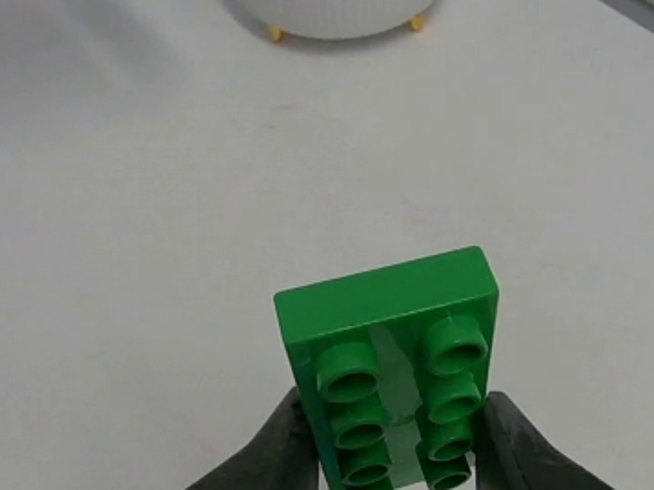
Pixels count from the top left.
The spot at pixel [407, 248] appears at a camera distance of 36.3 cm.
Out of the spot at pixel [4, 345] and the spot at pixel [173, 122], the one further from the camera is the spot at pixel [173, 122].
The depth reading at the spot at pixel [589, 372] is 31.1 cm.
